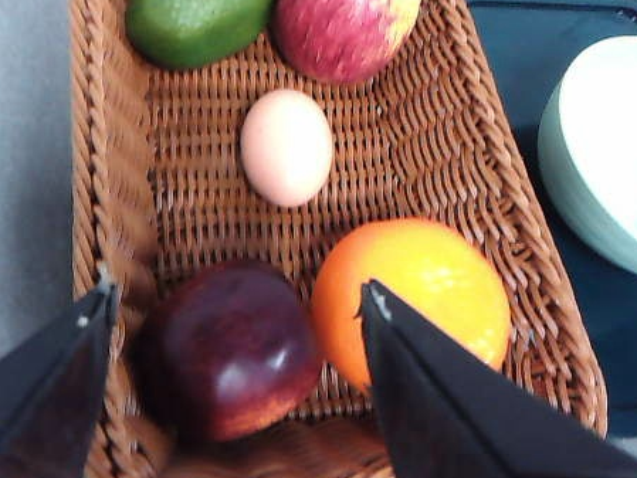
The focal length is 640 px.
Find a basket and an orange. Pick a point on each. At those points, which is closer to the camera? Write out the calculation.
Basket: at (166, 207), depth ~ 30.4 cm
Orange: at (419, 257), depth ~ 25.3 cm
Depths: 25.3 < 30.4
Closer to the camera: orange
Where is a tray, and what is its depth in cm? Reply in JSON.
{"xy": [532, 30], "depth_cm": 42.5}
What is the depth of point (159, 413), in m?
0.237
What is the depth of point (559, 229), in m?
0.361
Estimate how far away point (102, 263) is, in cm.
23.2
